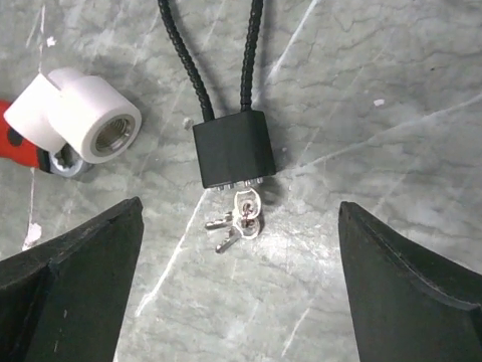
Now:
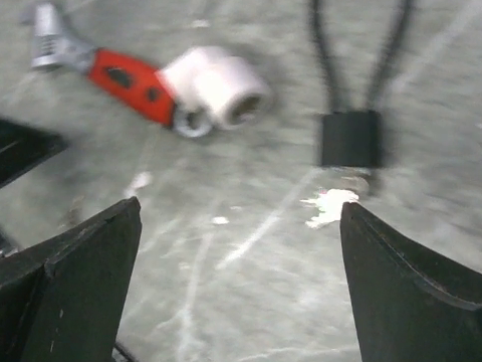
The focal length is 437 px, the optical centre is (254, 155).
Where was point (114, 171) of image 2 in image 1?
[4, 228]
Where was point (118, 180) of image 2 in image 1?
[11, 238]
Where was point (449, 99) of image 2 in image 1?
[332, 77]
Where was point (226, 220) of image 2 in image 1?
hidden
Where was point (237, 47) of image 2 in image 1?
[94, 62]
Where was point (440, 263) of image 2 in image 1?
on the gripper
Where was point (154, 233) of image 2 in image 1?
hidden
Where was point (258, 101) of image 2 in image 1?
[124, 122]
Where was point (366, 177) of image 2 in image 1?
[262, 185]
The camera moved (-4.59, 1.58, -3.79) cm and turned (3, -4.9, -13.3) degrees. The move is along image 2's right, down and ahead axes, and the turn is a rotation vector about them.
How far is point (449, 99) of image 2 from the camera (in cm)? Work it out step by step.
In image 1: (332, 77)
Lens distortion: small
With the camera's turn undone = (332, 77) rotated by (-3, 4.9, 13.3) degrees = (384, 123)
Parallax in x = 384 - 449 = -65 px
Pixels from centre = 384 - 254 = 130 px
Depth = (focal length * move right - pixels from centre * move ahead) / parallax = (437 * (-4.59) - 130 * (-3.79)) / (-65) = (-2005.83 - (-492.7)) / (-65) = -1513.13 / (-65) = 23.3 cm
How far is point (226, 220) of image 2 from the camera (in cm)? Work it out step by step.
In image 1: hidden, so can't triangulate
Depth by eye ~ 29.7 cm
